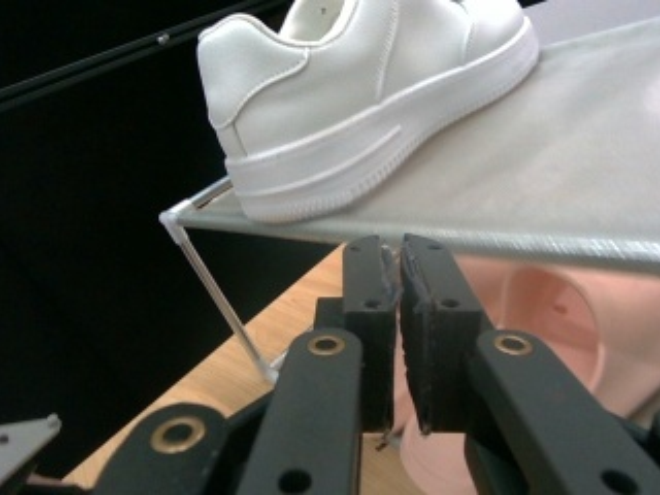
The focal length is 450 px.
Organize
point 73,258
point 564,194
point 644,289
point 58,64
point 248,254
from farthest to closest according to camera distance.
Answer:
point 248,254 → point 73,258 → point 58,64 → point 644,289 → point 564,194

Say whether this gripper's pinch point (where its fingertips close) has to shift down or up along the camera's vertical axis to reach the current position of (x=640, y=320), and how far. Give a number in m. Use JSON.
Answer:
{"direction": "down", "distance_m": 0.037}

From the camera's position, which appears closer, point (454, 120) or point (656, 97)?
point (656, 97)

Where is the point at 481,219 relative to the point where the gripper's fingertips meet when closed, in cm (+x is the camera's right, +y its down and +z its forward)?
(4.1, -1.6, 5.1)

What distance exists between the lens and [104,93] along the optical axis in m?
1.083

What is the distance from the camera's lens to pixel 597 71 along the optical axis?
0.853ft

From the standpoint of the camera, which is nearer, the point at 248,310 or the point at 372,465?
the point at 372,465

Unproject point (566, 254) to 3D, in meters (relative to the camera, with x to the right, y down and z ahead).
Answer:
(0.068, 0.002, 0.125)

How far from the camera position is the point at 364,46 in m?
0.219

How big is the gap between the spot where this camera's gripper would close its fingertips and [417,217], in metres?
0.080

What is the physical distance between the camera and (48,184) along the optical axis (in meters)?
1.059

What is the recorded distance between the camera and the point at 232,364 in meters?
0.496

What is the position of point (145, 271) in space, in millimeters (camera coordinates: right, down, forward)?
(-491, 64, 1222)

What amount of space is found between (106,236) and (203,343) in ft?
1.358

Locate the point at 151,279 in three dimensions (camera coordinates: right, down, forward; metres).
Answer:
(-0.479, 0.087, 1.235)

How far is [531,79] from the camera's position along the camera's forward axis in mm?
299

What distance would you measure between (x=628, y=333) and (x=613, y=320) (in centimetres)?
1.2

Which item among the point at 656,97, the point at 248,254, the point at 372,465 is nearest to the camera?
the point at 656,97

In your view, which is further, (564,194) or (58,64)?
(58,64)

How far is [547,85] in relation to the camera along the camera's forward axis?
0.895 ft

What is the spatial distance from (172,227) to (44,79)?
874mm

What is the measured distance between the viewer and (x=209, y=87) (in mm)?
215

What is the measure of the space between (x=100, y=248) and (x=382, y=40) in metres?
1.105

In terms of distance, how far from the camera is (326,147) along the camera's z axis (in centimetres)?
21.2

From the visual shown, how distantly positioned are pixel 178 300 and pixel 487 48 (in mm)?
1165

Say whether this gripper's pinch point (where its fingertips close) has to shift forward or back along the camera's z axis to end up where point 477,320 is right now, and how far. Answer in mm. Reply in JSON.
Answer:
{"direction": "back", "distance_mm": 36}

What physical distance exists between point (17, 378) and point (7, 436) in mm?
1021
